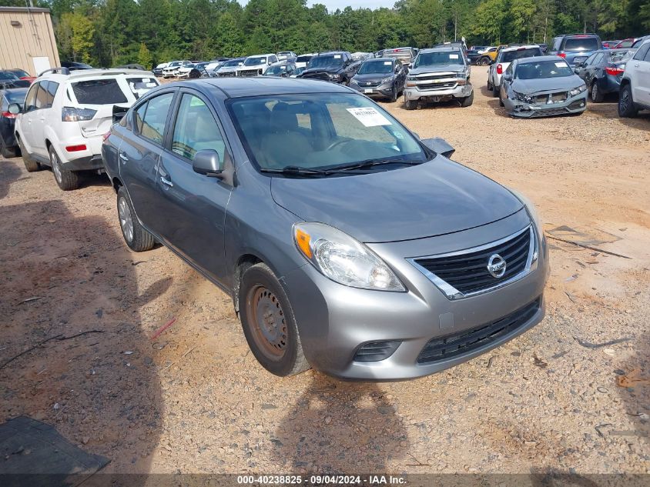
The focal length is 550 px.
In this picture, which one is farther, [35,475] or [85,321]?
[85,321]

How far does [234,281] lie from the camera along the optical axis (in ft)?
12.0

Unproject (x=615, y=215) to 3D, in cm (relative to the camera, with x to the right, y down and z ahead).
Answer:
(338, -32, 645)

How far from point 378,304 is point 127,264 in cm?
363

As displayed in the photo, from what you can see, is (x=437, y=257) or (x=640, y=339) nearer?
(x=437, y=257)

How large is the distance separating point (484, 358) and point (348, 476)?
1.41 meters

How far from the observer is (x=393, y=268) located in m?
2.87

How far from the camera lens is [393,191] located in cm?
344

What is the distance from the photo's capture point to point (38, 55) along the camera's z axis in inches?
1520

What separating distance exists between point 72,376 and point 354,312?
2065mm

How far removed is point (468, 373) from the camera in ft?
11.6

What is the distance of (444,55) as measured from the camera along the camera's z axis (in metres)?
18.4

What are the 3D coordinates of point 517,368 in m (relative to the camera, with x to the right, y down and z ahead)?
(1.24, 0.81, 3.57)

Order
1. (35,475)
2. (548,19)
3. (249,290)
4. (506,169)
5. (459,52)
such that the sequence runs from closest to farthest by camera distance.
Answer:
(35,475)
(249,290)
(506,169)
(459,52)
(548,19)

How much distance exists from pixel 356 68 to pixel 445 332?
25078mm

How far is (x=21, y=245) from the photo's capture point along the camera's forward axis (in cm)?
649

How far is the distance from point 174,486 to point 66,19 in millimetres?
86563

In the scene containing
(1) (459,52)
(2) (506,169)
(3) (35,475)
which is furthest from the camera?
(1) (459,52)

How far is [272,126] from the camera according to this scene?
13.0ft

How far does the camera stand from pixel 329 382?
11.5 feet

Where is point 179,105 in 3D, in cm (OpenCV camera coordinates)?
(-118, -112, 451)

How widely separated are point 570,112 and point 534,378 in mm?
12390

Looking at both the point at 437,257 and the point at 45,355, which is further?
the point at 45,355
